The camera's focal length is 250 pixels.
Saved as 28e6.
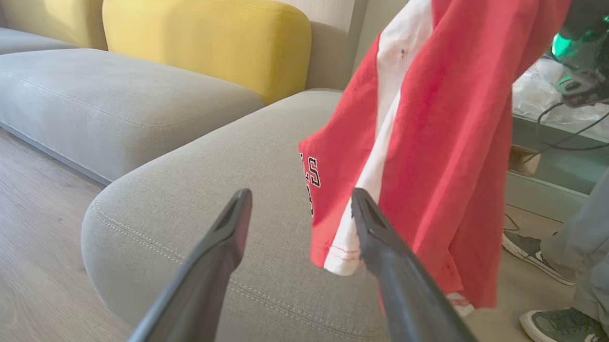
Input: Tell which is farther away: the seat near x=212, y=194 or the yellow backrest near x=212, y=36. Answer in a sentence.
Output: The more distant is the yellow backrest.
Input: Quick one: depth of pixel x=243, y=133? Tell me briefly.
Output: Roughly 23.0 inches.
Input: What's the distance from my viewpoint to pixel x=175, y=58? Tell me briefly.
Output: Somewhere near 44.9 inches.
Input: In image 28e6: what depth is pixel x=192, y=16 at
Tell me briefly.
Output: About 41.2 inches.
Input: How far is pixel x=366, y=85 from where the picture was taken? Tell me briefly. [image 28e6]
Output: About 7.3 inches.
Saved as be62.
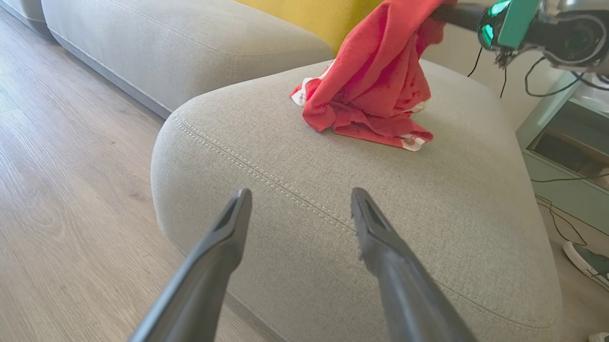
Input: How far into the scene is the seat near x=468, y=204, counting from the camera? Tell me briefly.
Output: About 10.6 inches from the camera.
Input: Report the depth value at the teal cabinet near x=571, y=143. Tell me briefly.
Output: 38.1 inches, roughly.
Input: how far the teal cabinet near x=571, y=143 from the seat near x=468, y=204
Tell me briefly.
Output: 45.7 inches
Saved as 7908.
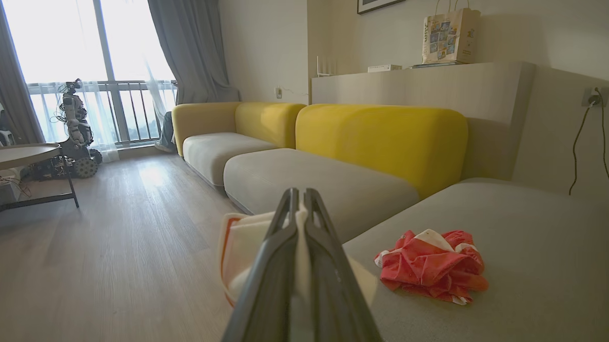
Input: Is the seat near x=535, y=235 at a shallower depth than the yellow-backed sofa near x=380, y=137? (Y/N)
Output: Y
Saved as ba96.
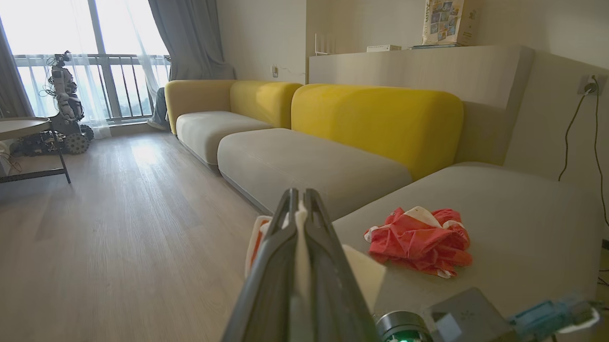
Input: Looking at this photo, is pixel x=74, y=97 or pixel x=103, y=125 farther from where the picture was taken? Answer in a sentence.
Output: Pixel x=103, y=125 is further.
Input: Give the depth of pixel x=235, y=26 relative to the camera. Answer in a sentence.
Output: Its depth is about 115.5 inches.
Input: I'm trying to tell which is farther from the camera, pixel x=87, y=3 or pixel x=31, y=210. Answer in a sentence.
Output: Pixel x=87, y=3 lies farther out.
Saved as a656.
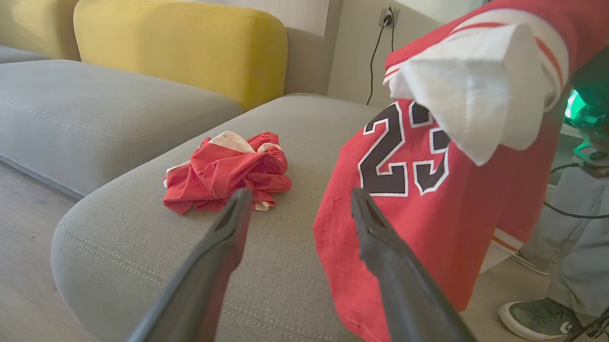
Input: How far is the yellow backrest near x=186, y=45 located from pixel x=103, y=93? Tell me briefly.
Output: Just about 15.4 inches.
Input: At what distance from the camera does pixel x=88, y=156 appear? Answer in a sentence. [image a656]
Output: I'd say 25.5 inches.
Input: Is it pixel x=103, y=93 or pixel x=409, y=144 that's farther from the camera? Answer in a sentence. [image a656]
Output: Pixel x=103, y=93 is the more distant one.
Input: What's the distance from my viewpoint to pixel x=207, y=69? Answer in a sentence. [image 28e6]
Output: I'd estimate 43.1 inches.
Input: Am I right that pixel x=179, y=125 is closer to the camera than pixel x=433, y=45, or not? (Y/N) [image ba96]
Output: N
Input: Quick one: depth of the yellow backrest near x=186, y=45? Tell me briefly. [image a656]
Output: 40.7 inches or so.
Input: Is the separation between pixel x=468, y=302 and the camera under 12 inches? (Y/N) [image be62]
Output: Y
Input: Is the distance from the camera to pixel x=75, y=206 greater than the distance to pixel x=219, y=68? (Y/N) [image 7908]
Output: N
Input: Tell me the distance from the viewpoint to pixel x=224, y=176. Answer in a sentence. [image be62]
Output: Pixel x=224, y=176 sits about 11.4 inches away.
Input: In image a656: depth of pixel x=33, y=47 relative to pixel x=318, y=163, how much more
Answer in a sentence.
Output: Pixel x=33, y=47 is farther by 29.7 inches.
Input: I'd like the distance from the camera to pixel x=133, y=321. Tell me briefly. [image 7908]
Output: 34.0 inches from the camera.
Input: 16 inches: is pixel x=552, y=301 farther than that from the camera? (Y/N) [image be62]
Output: N
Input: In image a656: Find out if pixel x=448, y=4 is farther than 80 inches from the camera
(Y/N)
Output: N
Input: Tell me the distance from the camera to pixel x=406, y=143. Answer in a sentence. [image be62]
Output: Pixel x=406, y=143 sits about 12.7 inches away.
